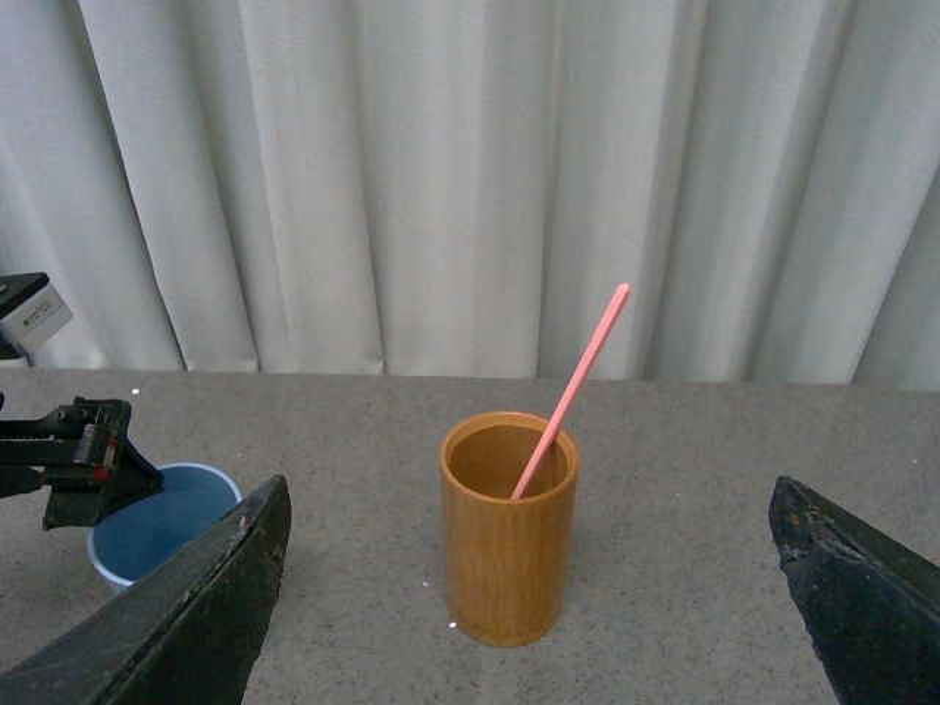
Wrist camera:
i wonder if the holder is wider than 31 millimeters
Options: No | Yes
Yes
How long is the holder, measured along its longest visible side?
Options: 68 millimeters | 31 millimeters | 147 millimeters | 317 millimeters
147 millimeters
What depth would a depth sensor at the camera report for the pale pleated curtain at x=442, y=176?
Options: 1014 millimeters | 3480 millimeters | 1878 millimeters | 547 millimeters
547 millimeters
Give the depth of the chopstick relative to the camera.
Options: 40 millimeters | 348 millimeters | 169 millimeters | 82 millimeters
348 millimeters
